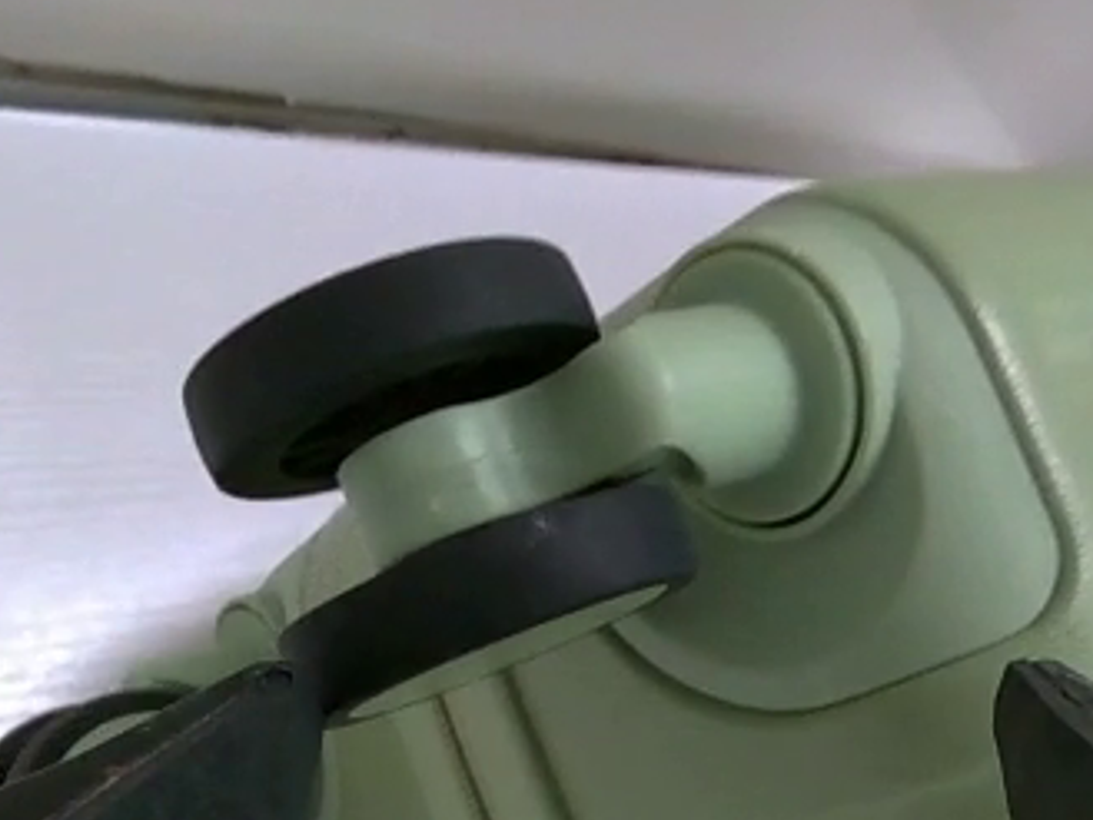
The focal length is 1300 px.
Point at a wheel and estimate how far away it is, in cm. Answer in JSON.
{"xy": [416, 333], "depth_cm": 14.5}
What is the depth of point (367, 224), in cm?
42.5
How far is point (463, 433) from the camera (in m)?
0.15
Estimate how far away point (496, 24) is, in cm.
43.4
